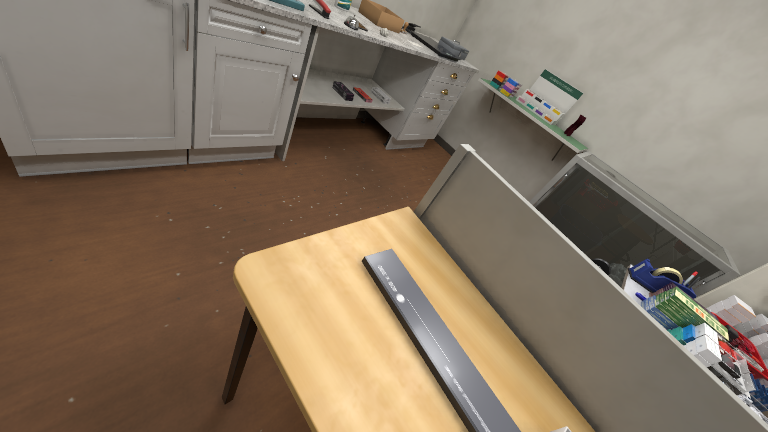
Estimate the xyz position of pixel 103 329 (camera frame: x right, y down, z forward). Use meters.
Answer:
(-0.941, 0.381, 0.986)

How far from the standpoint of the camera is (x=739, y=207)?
199.2 cm

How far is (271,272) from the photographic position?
1.784ft

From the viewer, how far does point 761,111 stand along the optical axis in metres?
1.848

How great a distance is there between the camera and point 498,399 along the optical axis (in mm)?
540

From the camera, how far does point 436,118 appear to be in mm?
2821

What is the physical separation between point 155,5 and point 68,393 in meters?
1.290

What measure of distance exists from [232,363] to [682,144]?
3017 millimetres

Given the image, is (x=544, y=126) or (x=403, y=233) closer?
(x=403, y=233)

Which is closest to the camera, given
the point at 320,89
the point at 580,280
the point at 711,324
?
the point at 580,280

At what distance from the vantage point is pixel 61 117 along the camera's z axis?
1117 mm

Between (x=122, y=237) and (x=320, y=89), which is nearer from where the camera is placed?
(x=122, y=237)

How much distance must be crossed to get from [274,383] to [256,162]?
1319mm

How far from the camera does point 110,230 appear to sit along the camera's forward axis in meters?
1.217

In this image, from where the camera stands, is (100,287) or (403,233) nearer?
(403,233)

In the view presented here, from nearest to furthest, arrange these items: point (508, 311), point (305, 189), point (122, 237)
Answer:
point (508, 311) → point (122, 237) → point (305, 189)

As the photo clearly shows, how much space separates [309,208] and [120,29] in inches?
42.83

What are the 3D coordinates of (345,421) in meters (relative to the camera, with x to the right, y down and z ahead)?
(-0.056, 0.300, 0.428)

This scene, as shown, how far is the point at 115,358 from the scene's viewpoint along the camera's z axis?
94.8cm

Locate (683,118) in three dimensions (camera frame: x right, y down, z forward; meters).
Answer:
(2.123, -0.691, 2.083)

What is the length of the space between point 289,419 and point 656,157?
9.542 feet

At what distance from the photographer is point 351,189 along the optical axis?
2.118 meters

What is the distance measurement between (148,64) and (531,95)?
2719mm
